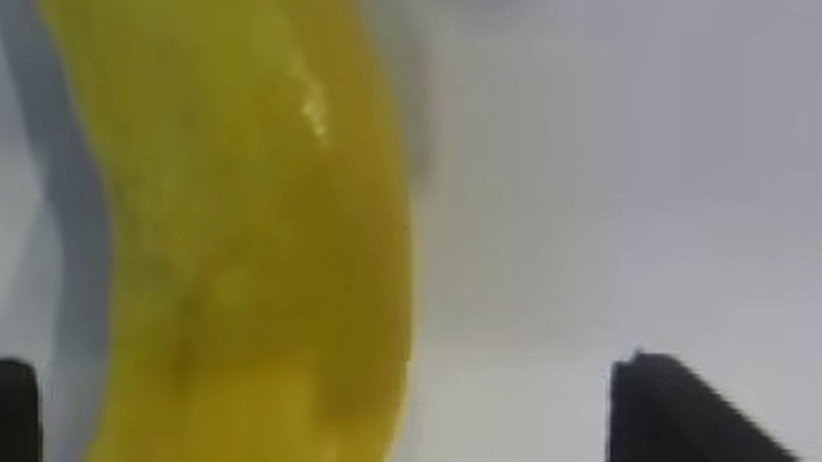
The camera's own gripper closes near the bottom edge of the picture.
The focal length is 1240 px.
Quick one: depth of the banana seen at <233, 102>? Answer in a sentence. The z-distance from the camera to the banana seen at <233, 102> is 133 millimetres.
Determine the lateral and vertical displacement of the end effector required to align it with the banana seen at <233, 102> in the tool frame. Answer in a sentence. To center the banana seen at <233, 102> on the tool axis, the gripper moves 9 millimetres to the left and 27 millimetres up.
